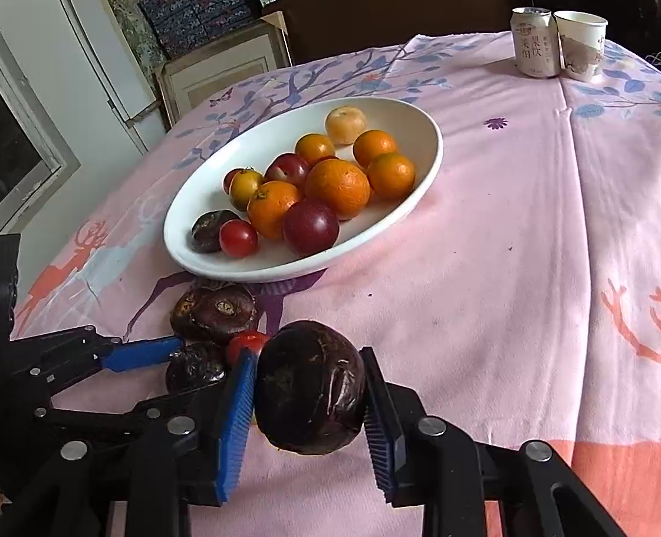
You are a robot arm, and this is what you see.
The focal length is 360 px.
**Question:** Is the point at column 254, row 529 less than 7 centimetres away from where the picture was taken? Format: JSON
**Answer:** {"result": false}

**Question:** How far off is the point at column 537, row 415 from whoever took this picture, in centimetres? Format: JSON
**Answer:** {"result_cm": 14.2}

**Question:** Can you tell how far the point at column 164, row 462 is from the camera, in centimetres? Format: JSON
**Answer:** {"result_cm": 6.3}

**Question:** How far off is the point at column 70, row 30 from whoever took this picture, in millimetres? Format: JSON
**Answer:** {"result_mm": 938}

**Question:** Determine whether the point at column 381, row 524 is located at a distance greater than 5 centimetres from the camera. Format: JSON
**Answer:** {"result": true}

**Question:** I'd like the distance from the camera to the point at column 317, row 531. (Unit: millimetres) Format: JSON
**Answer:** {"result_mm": 134}

